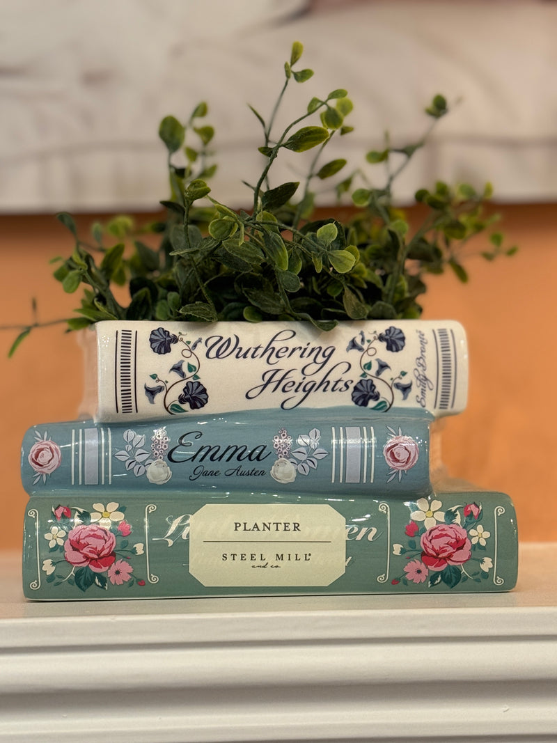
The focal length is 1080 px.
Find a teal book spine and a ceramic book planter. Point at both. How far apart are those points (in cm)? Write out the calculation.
Teal book spine: at (264, 546), depth ≈ 38.0 cm
Ceramic book planter: at (262, 468), depth ≈ 38.9 cm
Difference in the image plane ≈ 2.6 cm
Depth difference = 38.9 − 38.0 = 0.9 cm
Total distance = √(difference in the image plane² + depth difference²) = √(2.6² + 0.9²) = 2.8 cm
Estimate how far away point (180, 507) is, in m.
0.383
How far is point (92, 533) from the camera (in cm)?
37.9
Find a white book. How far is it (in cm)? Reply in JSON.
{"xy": [273, 368], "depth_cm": 39.6}
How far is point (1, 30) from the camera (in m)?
0.538
